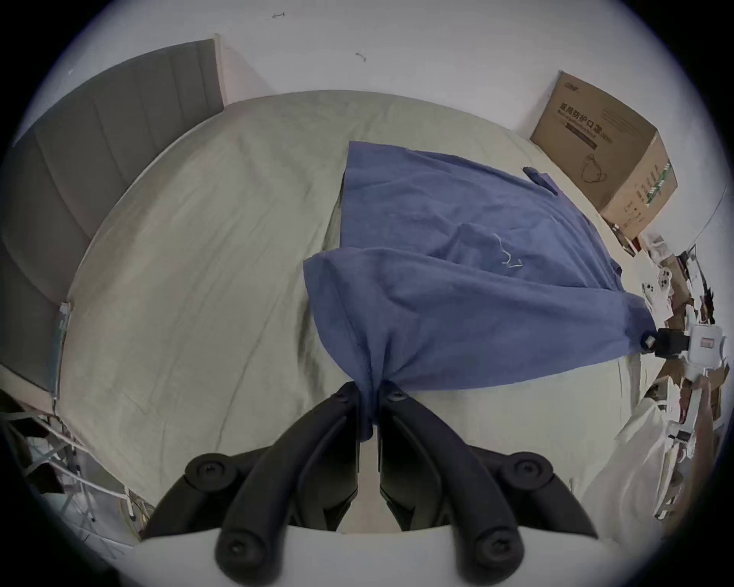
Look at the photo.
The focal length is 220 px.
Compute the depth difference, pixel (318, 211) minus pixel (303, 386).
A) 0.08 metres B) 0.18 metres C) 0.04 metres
A
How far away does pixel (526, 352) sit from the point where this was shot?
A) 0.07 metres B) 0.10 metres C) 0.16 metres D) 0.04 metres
C
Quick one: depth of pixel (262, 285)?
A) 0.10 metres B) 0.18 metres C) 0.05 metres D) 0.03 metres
B
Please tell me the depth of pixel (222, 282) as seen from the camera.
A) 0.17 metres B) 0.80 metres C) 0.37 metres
A
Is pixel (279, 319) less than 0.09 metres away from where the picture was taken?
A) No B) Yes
A
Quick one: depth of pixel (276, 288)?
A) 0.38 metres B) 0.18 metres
B
